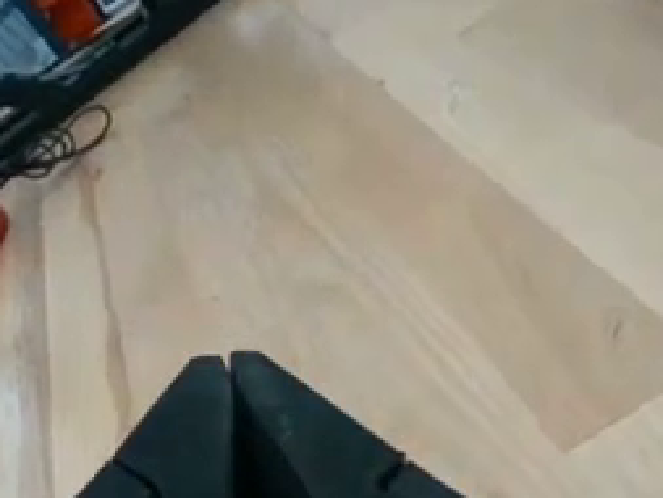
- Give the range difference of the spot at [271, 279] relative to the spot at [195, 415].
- 264 millimetres
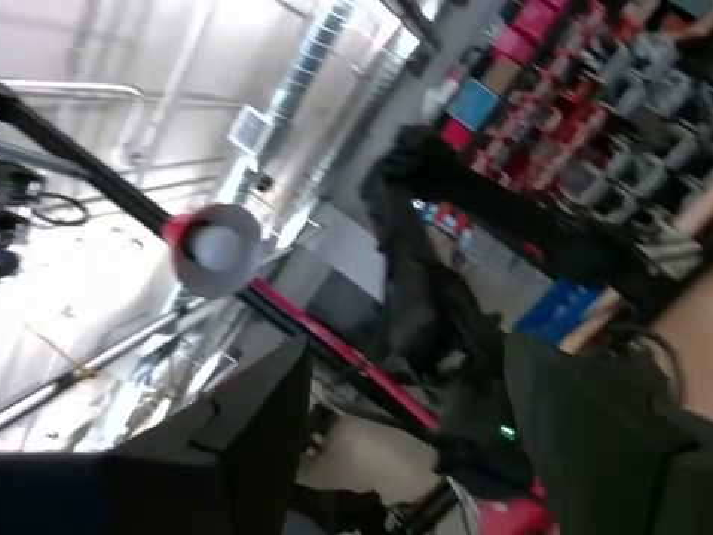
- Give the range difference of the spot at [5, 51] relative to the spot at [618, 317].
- 1502 millimetres
